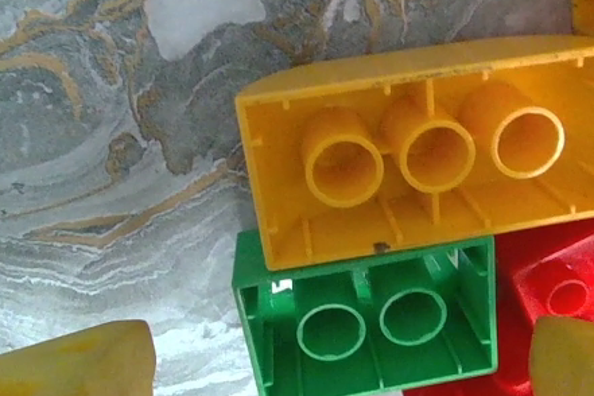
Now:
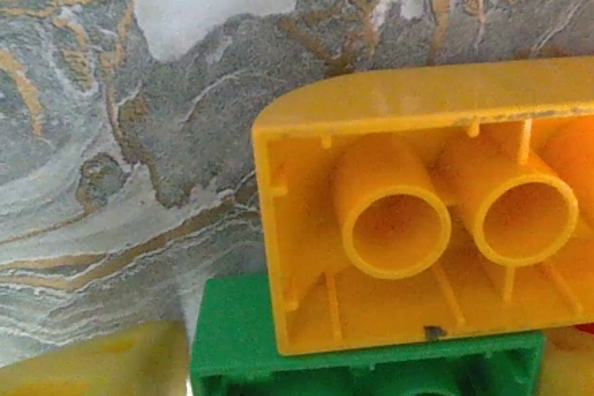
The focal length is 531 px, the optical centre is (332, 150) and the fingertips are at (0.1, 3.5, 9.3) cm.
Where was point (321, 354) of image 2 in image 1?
[299, 268]
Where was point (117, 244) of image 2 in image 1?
[137, 206]
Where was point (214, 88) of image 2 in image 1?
[208, 79]
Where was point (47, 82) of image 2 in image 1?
[84, 79]
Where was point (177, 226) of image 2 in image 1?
[183, 190]
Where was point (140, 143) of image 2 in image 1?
[154, 124]
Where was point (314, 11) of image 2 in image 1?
[280, 18]
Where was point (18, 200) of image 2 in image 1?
[61, 172]
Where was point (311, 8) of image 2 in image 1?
[278, 16]
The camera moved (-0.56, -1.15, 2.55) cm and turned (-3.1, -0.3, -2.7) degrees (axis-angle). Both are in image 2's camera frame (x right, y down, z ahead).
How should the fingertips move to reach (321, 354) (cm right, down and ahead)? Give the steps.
Match in image 1: (299, 268)
Lens distortion: small
Corrected for the turn = (299, 268) rotated by (3.1, 0.3, 2.7) degrees = (297, 237)
Parallax in y = 237 - 354 = -117 px
Pixels from centre = 237 - 150 = 87 px
Depth = (focal length * move down - pixels from centre * move ahead) / parallax = (531 * (-1.15) - 87 * 2.55) / (-117) = (-610.65 - 221.85) / (-117) = -832.5 / (-117) = 7.1 cm
Right of the camera = (x - centre x) * depth / focal length = (321 - 332) * 7.1 / 531 = -0.1 cm
Down from the camera = (y - centre y) * depth / focal length = (354 - 150) * 7.1 / 531 = 2.7 cm
From the fingertips = (right, down, depth) - fingertips = (-0.1, 2.7, 7.1) - (0.1, 3.5, 9.3) = (-0.2, -0.8, -2.2) cm
Is that point where the fingertips would close? maybe
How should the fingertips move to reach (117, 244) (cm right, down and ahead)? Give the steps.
Match in image 1: (137, 206)
Lens distortion: small
Corrected for the turn = (137, 206) rotated by (3.1, 0.3, 2.7) degrees = (139, 168)
Parallax in y = 168 - 244 = -76 px
Pixels from centre = 168 - 150 = 18 px
Depth = (focal length * move down - pixels from centre * move ahead) / parallax = (531 * (-1.15) - 18 * 2.55) / (-76) = (-610.65 - 45.9) / (-76) = -656.55 / (-76) = 8.6 cm
Right of the camera = (x - centre x) * depth / focal length = (117 - 332) * 8.6 / 531 = -3.5 cm
Down from the camera = (y - centre y) * depth / focal length = (244 - 150) * 8.6 / 531 = 1.5 cm
From the fingertips = (right, down, depth) - fingertips = (-3.5, 1.5, 8.6) - (0.1, 3.5, 9.3) = (-3.6, -2.0, -0.7) cm
Is that point where the fingertips would close? no
